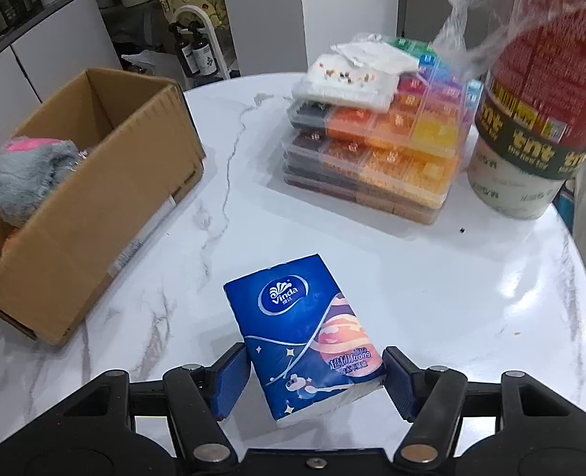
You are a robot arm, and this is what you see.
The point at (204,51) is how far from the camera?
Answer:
37.7 inches
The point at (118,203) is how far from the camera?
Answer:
8.8 inches
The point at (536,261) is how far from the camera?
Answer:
8.9 inches
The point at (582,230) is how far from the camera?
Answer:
27.2 inches
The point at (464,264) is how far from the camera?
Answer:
9.2 inches
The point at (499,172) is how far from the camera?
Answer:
9.2 inches
